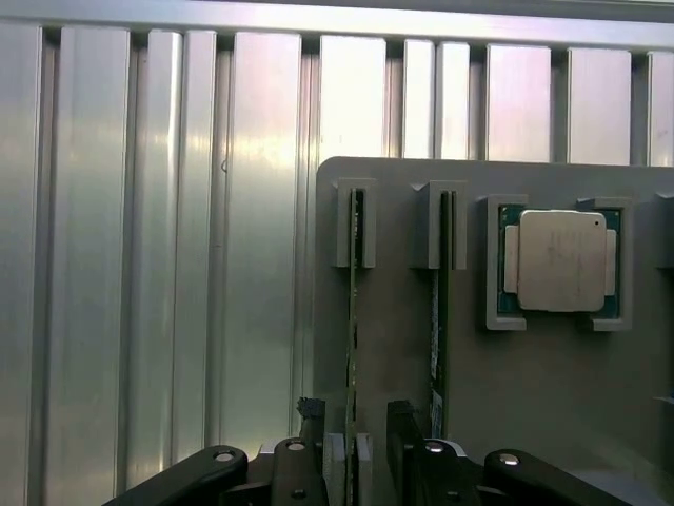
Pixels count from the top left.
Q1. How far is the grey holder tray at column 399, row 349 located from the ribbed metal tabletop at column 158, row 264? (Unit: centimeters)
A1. 11.7 cm

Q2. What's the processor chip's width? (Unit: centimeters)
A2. 5.2 cm

